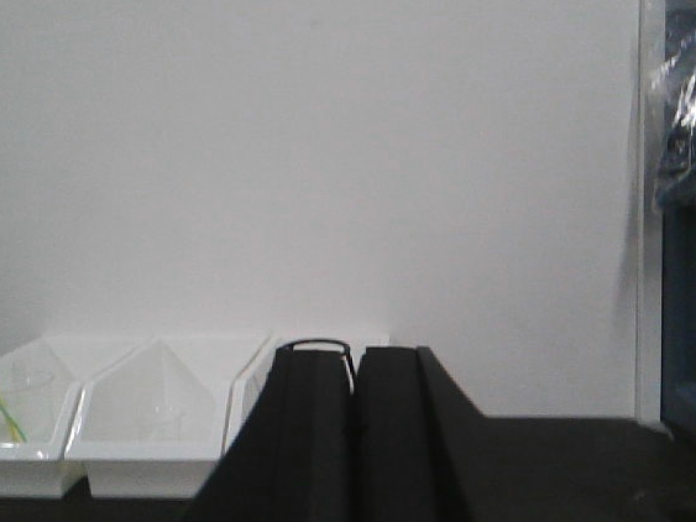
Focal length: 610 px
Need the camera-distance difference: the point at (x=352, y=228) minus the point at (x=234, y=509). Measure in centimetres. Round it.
72
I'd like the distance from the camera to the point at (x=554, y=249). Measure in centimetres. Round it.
78
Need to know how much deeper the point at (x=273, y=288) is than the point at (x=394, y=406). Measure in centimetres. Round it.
72
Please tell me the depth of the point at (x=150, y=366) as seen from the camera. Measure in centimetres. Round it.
78
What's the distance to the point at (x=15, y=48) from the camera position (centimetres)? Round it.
80
